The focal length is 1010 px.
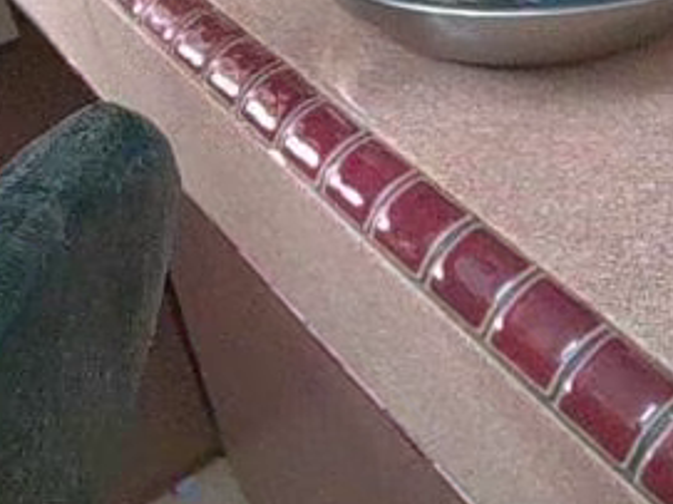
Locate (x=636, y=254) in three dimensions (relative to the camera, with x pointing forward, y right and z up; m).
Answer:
(0.203, 0.062, 0.000)

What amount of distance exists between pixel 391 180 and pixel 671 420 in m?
0.09

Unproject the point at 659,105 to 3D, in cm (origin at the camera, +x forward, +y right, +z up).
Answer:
(23.4, 7.9, 3.6)

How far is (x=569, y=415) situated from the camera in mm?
188

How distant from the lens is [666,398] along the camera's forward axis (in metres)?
0.18

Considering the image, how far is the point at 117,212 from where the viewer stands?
0.09 metres

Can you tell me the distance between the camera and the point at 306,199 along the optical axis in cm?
25.0

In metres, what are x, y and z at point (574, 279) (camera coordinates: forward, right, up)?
(0.201, 0.048, -0.005)

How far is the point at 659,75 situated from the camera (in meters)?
0.24

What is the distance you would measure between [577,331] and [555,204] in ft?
0.11

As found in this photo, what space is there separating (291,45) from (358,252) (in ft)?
0.24

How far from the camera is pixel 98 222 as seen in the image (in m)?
0.08

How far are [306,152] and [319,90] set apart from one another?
21 millimetres

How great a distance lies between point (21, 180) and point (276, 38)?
0.675 ft

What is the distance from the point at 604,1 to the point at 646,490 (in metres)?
0.11

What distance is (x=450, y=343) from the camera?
216 millimetres

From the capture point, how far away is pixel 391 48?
0.876 ft

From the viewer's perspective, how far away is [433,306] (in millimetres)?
216
